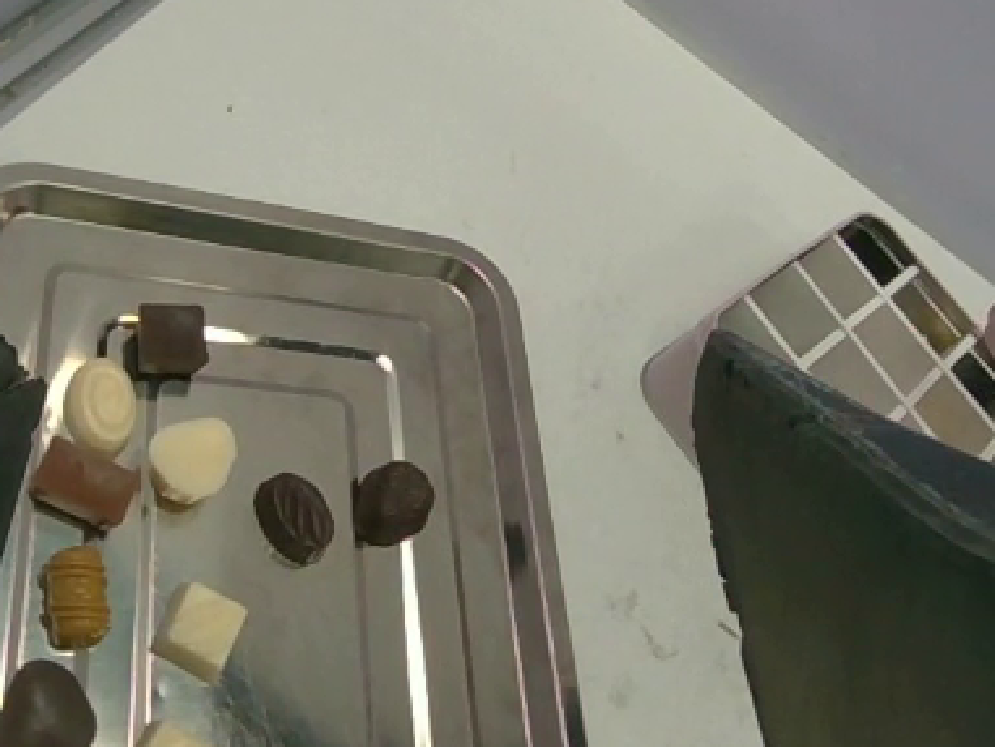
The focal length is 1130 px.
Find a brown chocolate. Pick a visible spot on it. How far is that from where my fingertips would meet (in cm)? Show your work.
Where the fingertips would meet: at (349, 349), depth ~ 14.9 cm
Brown chocolate: at (291, 505), depth ~ 43.7 cm
Forward = object depth - fingertip depth = 43.7 - 14.9 = 28.8 cm
Right of the fingertips ~ -3.2 cm
Down from the fingertips ~ 9.3 cm
Total distance = sqrt(forward**2 + right**2 + down**2) = sqrt(28.8**2 + (-3.2)**2 + 9.3**2) = 30.4 cm
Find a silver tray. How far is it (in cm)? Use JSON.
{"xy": [390, 709], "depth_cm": 42.3}
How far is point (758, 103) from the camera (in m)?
0.747
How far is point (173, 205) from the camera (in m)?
0.495
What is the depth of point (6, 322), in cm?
44.5
